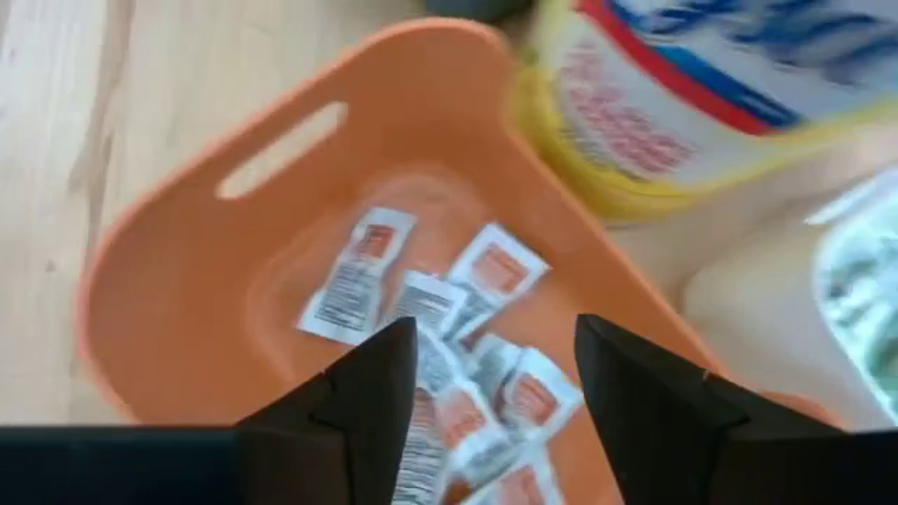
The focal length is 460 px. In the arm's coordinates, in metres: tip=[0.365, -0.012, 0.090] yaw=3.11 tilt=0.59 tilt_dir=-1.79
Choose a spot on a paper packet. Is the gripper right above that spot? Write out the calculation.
Paper packet: pixel (540, 394)
Where the gripper would land: (451, 340)
Offset right in the image: about 0.039 m
Offset up in the image: about -0.022 m
Image right, in the arm's axes = (cos(yaw), sin(yaw)) = (cos(3.11), sin(3.11)) = (-1.000, 0.032)
Image up, in the arm's axes = (-sin(yaw), cos(yaw)) = (-0.032, -1.000)
Move = offset right * image right + offset up * image up = 0.039 * (-1.000, 0.032) + (-0.022) * (-0.032, -1.000) = (-0.038, 0.023) m
New position = tip + move = (0.365, -0.012) + (-0.038, 0.023) = (0.327, 0.011) m
Length of the move = sqrt((-0.038)^2 + 0.023^2) = 0.044 m
Lined up (within 0.02 m)? 0.044 >= 0.02, so no
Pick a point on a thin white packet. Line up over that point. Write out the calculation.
Thin white packet: pixel (338, 317)
Where the gripper would land: (451, 340)
Offset right in the image: about -0.046 m
Offset up in the image: about 0.010 m
Image right, in the arm's axes = (cos(yaw), sin(yaw)) = (cos(3.11), sin(3.11)) = (-1.000, 0.032)
Image up, in the arm's axes = (-sin(yaw), cos(yaw)) = (-0.032, -1.000)
Move = offset right * image right + offset up * image up = -0.046 * (-1.000, 0.032) + 0.010 * (-0.032, -1.000) = (0.046, -0.011) m
New position = tip + move = (0.365, -0.012) + (0.046, -0.011) = (0.411, -0.023) m
Length of the move = sqrt(0.046^2 + (-0.011)^2) = 0.047 m
Lined up before the move (within 0.02 m)? 0.047 >= 0.02, so no
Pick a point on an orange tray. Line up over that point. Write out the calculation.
Orange tray: pixel (211, 268)
Where the gripper would land: (451, 340)
Offset right in the image: about -0.088 m
Offset up in the image: about 0.023 m
Image right, in the arm's axes = (cos(yaw), sin(yaw)) = (cos(3.11), sin(3.11)) = (-1.000, 0.032)
Image up, in the arm's axes = (-sin(yaw), cos(yaw)) = (-0.032, -1.000)
Move = offset right * image right + offset up * image up = -0.088 * (-1.000, 0.032) + 0.023 * (-0.032, -1.000) = (0.087, -0.026) m
New position = tip + move = (0.365, -0.012) + (0.087, -0.026) = (0.452, -0.038) m
Length of the move = sqrt(0.087^2 + (-0.026)^2) = 0.091 m
Lined up before the move (within 0.02 m)? 0.091 >= 0.02, so no
